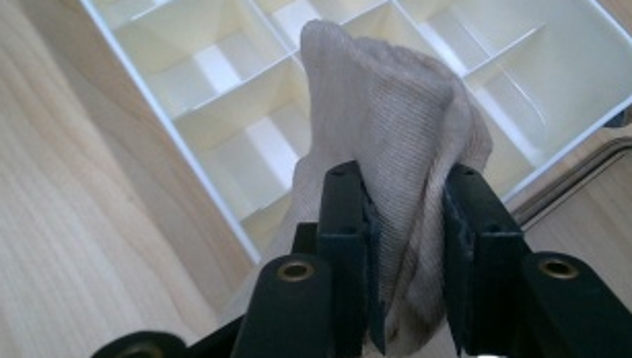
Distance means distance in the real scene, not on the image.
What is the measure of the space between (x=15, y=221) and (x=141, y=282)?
0.239ft

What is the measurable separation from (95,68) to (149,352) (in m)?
0.251

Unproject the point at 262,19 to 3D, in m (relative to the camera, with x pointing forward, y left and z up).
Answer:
(0.229, 0.027, 0.081)

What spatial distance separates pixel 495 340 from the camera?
0.072 meters

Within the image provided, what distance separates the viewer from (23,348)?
0.747 ft

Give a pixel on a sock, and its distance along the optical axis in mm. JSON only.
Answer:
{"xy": [392, 114], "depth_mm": 86}

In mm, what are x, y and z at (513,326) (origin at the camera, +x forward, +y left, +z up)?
(70, -32, -24)

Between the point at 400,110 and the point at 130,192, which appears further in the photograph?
the point at 130,192

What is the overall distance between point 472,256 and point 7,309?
9.58 inches

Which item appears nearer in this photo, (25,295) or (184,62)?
(25,295)

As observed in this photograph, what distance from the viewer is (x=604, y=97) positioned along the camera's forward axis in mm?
213

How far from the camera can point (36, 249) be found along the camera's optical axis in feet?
0.790

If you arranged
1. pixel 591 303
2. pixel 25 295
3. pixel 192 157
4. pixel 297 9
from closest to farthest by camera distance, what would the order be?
pixel 591 303 < pixel 192 157 < pixel 25 295 < pixel 297 9

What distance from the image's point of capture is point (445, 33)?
27.6 cm

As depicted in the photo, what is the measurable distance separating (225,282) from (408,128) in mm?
177

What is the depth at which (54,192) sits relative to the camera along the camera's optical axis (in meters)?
0.249

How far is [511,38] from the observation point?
25.4cm

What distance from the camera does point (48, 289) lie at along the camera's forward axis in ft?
0.772
